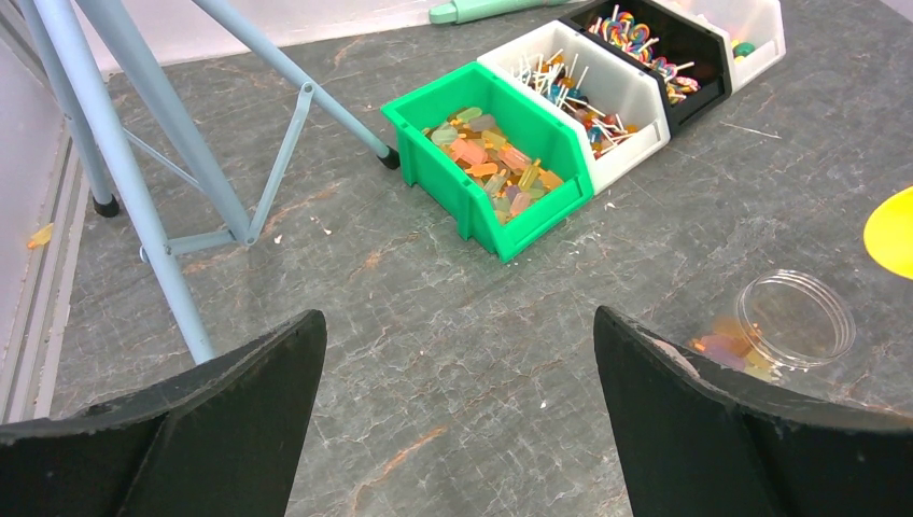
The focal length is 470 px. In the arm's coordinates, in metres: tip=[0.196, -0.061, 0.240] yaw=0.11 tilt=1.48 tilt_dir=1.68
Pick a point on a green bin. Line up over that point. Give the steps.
Green bin: pixel (471, 86)
Where the gripper would land: (460, 461)
Offset right in the picture ~ 0.012 m
Offset up in the picture ~ 0.350 m
Picture right, in the arm's axes = (cos(yaw), sin(yaw)) = (cos(0.11), sin(0.11)) = (0.994, 0.110)
Picture up, in the arm's axes = (-sin(yaw), cos(yaw)) = (-0.110, 0.994)
Move = offset right * picture right + offset up * picture up = 0.012 * (0.994, 0.110) + 0.350 * (-0.110, 0.994) = (-0.027, 0.349) m
New position = tip + move = (0.196, -0.061) + (-0.027, 0.349) = (0.169, 0.288) m
Distance to move = sqrt((-0.027)**2 + 0.349**2) = 0.350 m
Lined up before moving (within 0.02 m)? 0.350 >= 0.02, so no
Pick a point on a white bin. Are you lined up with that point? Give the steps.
White bin: pixel (619, 88)
Where the gripper would land: (460, 461)
Offset right in the picture ~ 0.171 m
Offset up in the picture ~ 0.357 m
Picture right, in the arm's axes = (cos(yaw), sin(yaw)) = (cos(0.11), sin(0.11)) = (0.994, 0.110)
Picture up, in the arm's axes = (-sin(yaw), cos(yaw)) = (-0.110, 0.994)
Move = offset right * picture right + offset up * picture up = 0.171 * (0.994, 0.110) + 0.357 * (-0.110, 0.994) = (0.131, 0.374) m
New position = tip + move = (0.196, -0.061) + (0.131, 0.374) = (0.327, 0.313) m
Distance to move = sqrt(0.131**2 + 0.374**2) = 0.396 m
Lined up (within 0.02 m)? 0.396 >= 0.02, so no
